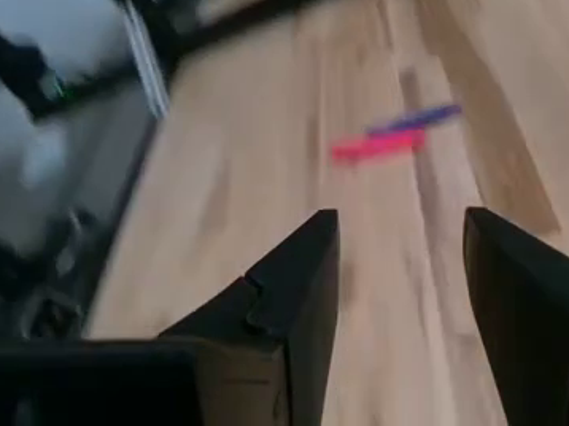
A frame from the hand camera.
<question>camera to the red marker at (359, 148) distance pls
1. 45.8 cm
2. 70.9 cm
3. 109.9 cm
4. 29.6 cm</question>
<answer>1</answer>
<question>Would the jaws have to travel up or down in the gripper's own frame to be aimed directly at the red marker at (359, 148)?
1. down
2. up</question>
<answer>1</answer>
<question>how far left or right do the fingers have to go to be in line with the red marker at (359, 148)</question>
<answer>0.9 cm to the left.</answer>
